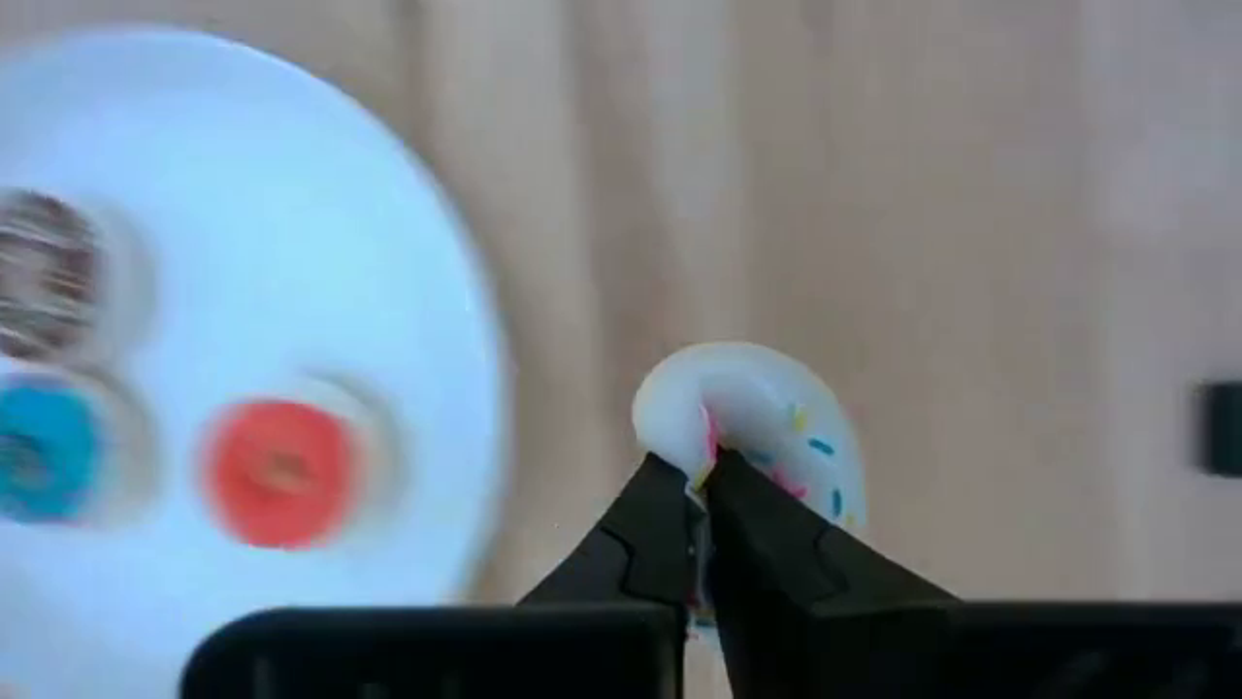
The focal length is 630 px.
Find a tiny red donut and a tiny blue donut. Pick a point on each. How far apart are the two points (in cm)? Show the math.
Tiny red donut: pixel (282, 449), depth ≈ 17.0 cm
Tiny blue donut: pixel (49, 426), depth ≈ 18.0 cm
Offset in the image plane ≈ 7.4 cm
Depth offset = 18.0 − 17.0 = 1.0 cm
Total distance = √(offset in the image plane² + depth offset²) = √(7.4² + 1.0²) = 7.5 cm
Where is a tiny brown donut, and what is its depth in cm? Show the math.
Pixel: (49, 241)
Edges: (49, 197), (49, 358)
Size in the image = 358 − 197 = 161 px
True size ≈ 4.6 cm
Depth = focal length × true size ÷ size in the image = 630 × 4.6 ÷ 161 = 18.0 cm
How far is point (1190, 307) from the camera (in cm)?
17.5
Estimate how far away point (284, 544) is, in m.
0.17
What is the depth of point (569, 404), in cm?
18.9
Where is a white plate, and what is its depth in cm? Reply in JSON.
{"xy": [292, 220], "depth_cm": 17.8}
